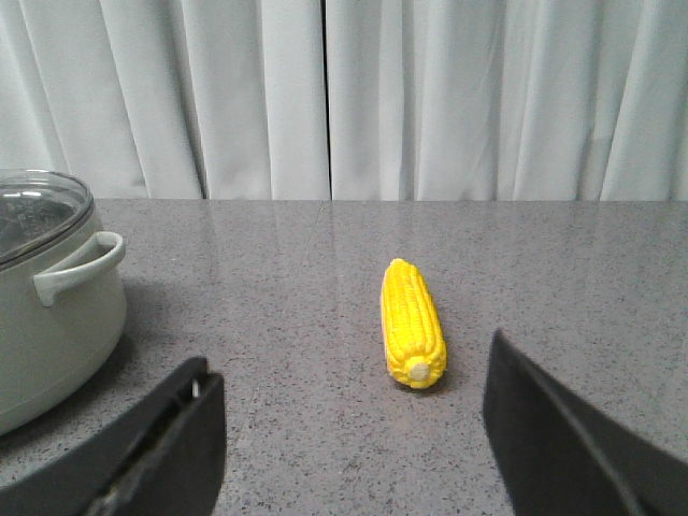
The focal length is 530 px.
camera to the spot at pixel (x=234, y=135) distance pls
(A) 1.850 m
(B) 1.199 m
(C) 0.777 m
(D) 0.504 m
C
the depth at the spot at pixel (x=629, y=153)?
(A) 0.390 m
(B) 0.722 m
B
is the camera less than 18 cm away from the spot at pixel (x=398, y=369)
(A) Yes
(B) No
B
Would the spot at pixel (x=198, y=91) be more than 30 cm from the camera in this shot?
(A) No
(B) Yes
B
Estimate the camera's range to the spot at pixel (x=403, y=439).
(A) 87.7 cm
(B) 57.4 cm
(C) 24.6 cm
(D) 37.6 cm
D
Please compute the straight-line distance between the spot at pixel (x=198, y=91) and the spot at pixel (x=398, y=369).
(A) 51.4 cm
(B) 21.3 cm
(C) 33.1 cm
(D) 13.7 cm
A
